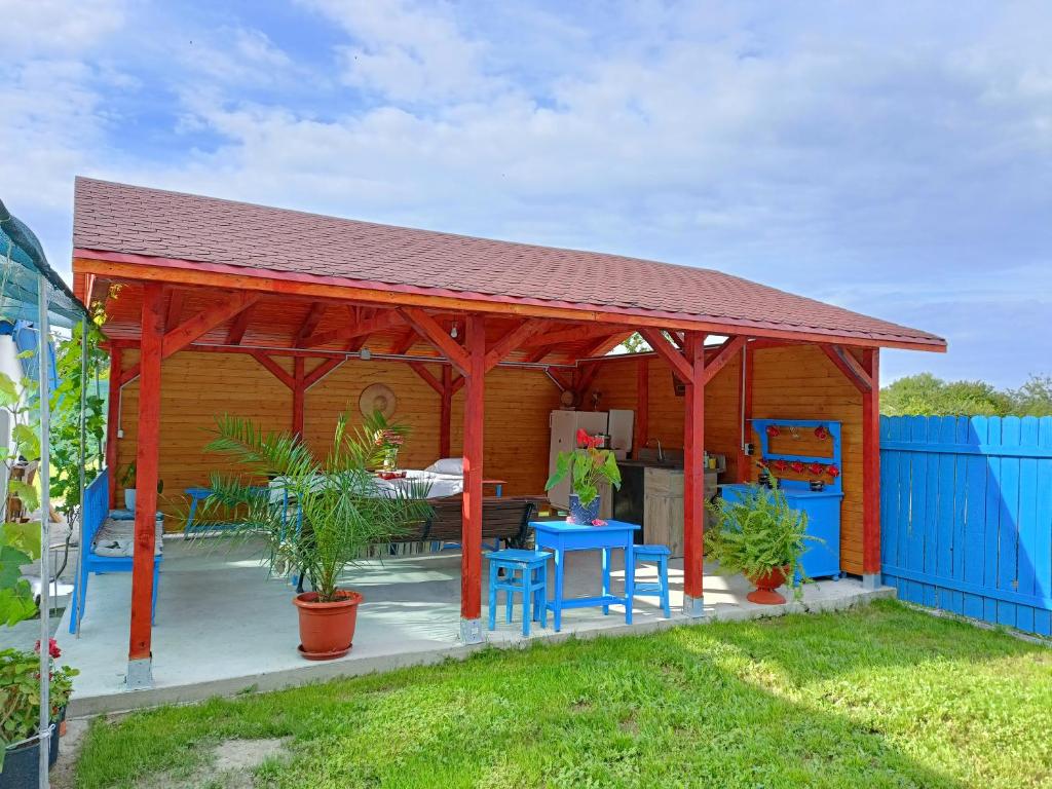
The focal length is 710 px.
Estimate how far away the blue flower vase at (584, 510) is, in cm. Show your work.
Edges: (577, 494), (577, 524)
Real span ≈ 21.5 cm
Span in the image = 524 - 494 = 30 px
Distance = focal length · real span / span in the image = 710 · 21.5 / 30 = 508.8 cm
